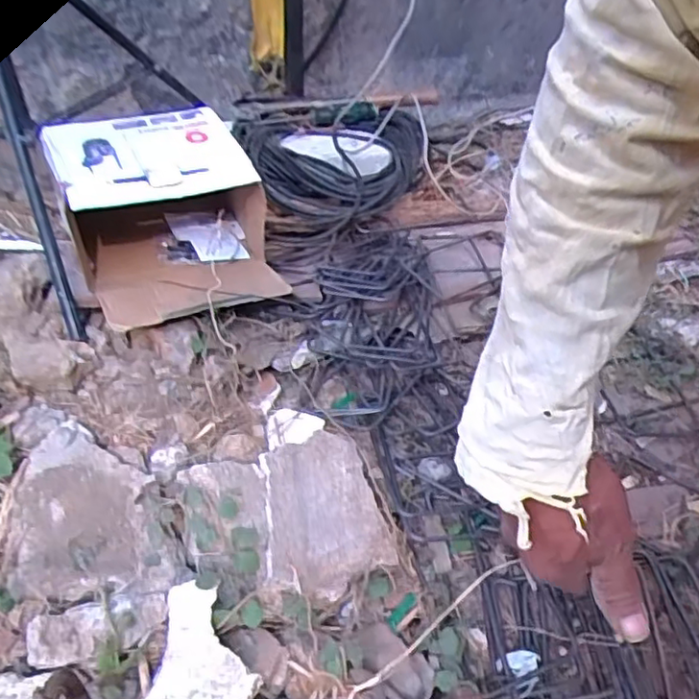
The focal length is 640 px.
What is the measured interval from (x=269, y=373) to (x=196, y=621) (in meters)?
0.325

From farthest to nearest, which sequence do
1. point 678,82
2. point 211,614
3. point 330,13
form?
point 330,13 > point 211,614 > point 678,82

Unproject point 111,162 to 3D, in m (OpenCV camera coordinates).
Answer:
(-0.277, -0.218, 0.743)

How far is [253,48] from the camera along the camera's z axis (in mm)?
1056

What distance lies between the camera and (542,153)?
0.298 m

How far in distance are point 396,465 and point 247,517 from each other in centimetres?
16.6

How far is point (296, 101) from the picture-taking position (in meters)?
1.046

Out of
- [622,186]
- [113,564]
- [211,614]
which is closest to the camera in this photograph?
[622,186]

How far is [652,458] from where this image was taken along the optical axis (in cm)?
68.4

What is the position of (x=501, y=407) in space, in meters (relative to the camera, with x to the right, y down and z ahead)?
(0.084, 0.032, 0.352)

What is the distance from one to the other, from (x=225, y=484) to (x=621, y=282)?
1.218 ft

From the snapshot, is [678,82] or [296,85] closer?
[678,82]

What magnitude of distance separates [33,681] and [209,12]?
974mm

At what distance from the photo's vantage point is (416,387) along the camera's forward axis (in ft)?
2.383

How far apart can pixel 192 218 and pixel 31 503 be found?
0.433m

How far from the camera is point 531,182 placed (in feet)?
1.003

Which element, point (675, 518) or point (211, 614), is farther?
point (675, 518)

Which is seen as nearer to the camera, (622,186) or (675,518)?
(622,186)

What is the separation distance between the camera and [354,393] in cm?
73.2

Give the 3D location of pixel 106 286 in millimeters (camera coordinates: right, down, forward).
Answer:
(-295, -76, 772)

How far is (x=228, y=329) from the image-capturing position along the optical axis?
2.484ft

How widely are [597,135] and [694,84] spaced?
4.0 cm

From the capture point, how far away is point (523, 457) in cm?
35.0
